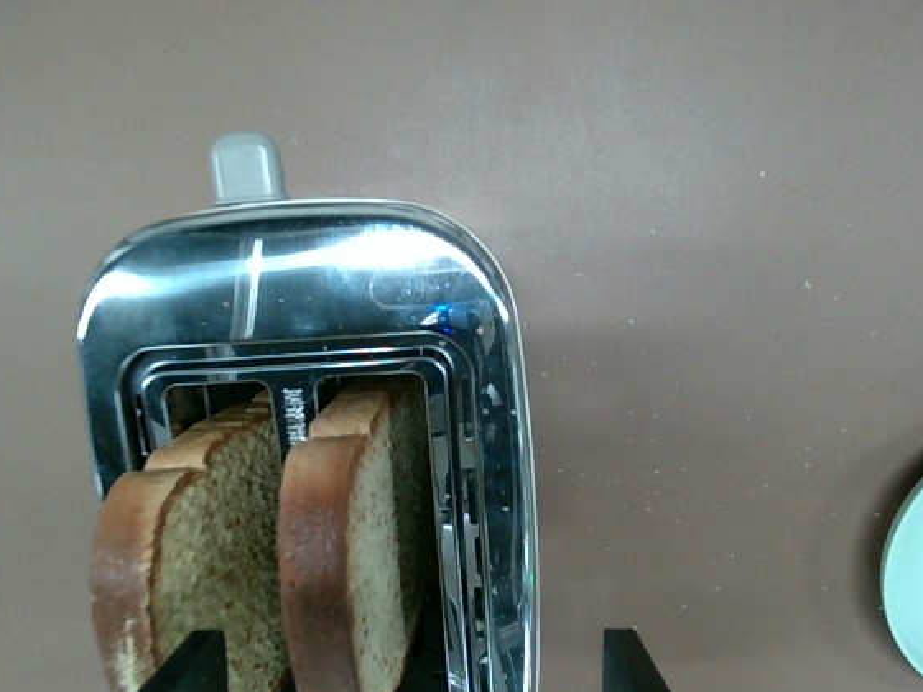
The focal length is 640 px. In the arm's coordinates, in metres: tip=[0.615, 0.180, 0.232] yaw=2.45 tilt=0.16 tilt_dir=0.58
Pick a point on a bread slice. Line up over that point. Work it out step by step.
Bread slice: at (356, 525)
Spot straight below the gripper: (436, 539)
Gap right in the image: about -0.020 m
Gap up in the image: about 0.021 m
Image right, in the arm's axes = (cos(yaw), sin(yaw)) = (cos(2.45), sin(2.45)) = (-0.770, 0.638)
Image up, in the arm's axes = (-sin(yaw), cos(yaw)) = (-0.638, -0.770)
Move = gap right * image right + gap up * image up = -0.020 * (-0.770, 0.638) + 0.021 * (-0.638, -0.770) = (0.002, -0.029) m
New position = tip + move = (0.615, 0.180) + (0.002, -0.029) = (0.617, 0.151) m
Length of the move = sqrt(0.002^2 + (-0.029)^2) = 0.029 m
Lined up already (within 0.02 m)? 0.029 >= 0.02, so no
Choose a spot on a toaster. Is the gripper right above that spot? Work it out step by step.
Toaster: at (275, 295)
Spot straight below the gripper: (436, 539)
Gap right in the image: about -0.049 m
Gap up in the image: about 0.084 m
Image right, in the arm's axes = (cos(yaw), sin(yaw)) = (cos(2.45), sin(2.45)) = (-0.770, 0.638)
Image up, in the arm's axes = (-sin(yaw), cos(yaw)) = (-0.638, -0.770)
Move = gap right * image right + gap up * image up = -0.049 * (-0.770, 0.638) + 0.084 * (-0.638, -0.770) = (-0.016, -0.096) m
New position = tip + move = (0.615, 0.180) + (-0.016, -0.096) = (0.599, 0.084) m
Length of the move = sqrt((-0.016)^2 + (-0.096)^2) = 0.097 m
Lined up (within 0.02 m)? 0.097 >= 0.02, so no
